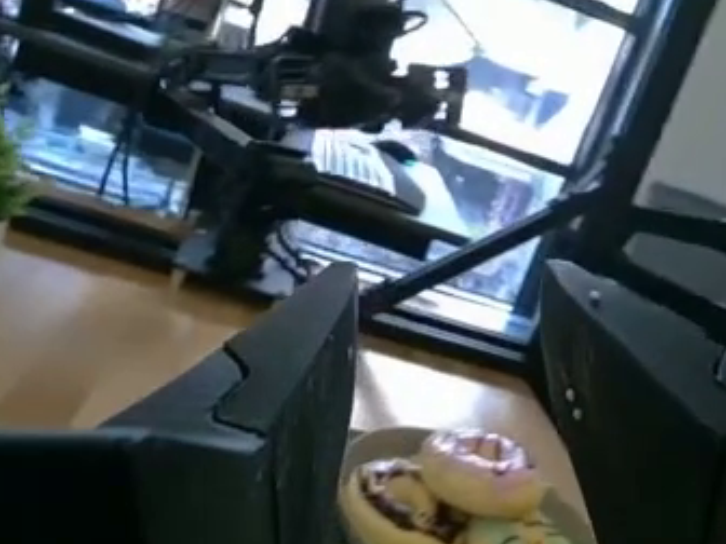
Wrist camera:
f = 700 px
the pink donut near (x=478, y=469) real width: 8.8 cm
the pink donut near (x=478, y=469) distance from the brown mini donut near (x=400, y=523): 6.9 cm
